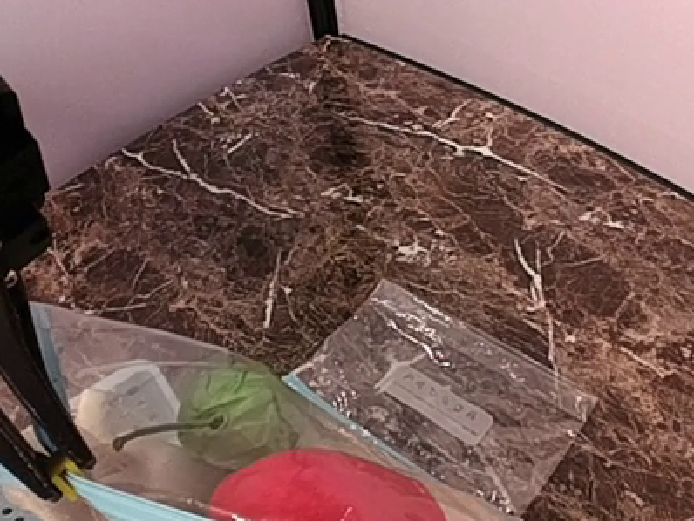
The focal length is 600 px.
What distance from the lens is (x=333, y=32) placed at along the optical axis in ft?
2.867

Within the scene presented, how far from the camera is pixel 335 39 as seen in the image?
830 millimetres

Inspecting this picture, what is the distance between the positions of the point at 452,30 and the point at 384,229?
314 millimetres

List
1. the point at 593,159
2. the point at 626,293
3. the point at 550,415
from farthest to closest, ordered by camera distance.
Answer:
the point at 593,159, the point at 626,293, the point at 550,415

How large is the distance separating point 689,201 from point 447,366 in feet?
1.021

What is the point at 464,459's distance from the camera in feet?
1.266

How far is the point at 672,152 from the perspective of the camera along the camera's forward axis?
0.547 meters

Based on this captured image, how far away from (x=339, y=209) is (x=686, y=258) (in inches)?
12.93

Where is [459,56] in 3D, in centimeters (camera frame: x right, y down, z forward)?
(13.9, -25.7, 71.3)

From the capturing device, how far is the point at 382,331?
46.9cm

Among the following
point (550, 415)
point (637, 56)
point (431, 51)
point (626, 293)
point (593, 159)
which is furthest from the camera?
point (431, 51)

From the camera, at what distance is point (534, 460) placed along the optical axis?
0.376 m

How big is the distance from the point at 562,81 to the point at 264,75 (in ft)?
1.277

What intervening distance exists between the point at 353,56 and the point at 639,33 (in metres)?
0.396

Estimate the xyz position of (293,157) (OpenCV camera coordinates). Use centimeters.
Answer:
(-5.7, -11.1, 63.9)

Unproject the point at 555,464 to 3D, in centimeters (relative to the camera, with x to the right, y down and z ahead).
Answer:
(14.1, 13.7, 37.1)

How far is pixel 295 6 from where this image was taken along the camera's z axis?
84.4 cm

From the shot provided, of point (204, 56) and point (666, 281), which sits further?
point (204, 56)

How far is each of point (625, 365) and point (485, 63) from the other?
0.420 m

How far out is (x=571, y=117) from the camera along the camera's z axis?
0.631 meters

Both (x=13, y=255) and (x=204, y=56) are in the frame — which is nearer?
(x=13, y=255)

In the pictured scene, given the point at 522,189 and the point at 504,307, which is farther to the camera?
the point at 522,189

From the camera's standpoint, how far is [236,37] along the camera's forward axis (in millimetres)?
802
